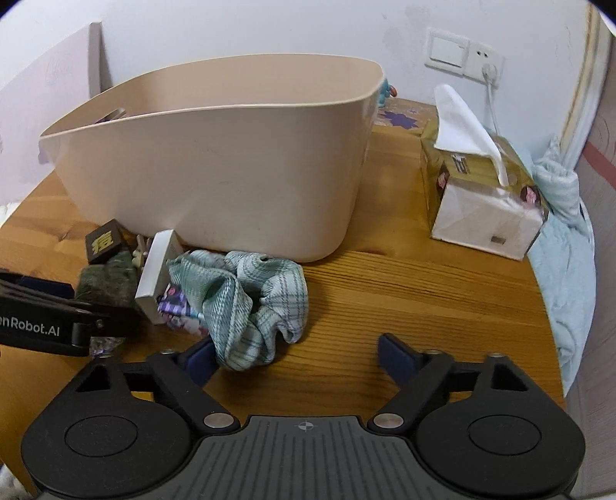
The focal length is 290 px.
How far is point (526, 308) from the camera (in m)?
0.179
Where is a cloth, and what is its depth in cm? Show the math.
Position in the image: (249, 297)
Opposite edges: (203, 314), (306, 287)
Span in the image = √((306 - 203)² + (314 - 287)²) = 106 px
Physical span ≈ 5.4 cm
Depth = focal length · physical span / span in the image = 290 · 5.4 / 106 = 14.8 cm
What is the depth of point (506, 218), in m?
0.185
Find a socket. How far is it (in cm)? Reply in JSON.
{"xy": [480, 54], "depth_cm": 37.5}
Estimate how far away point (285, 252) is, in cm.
18.7
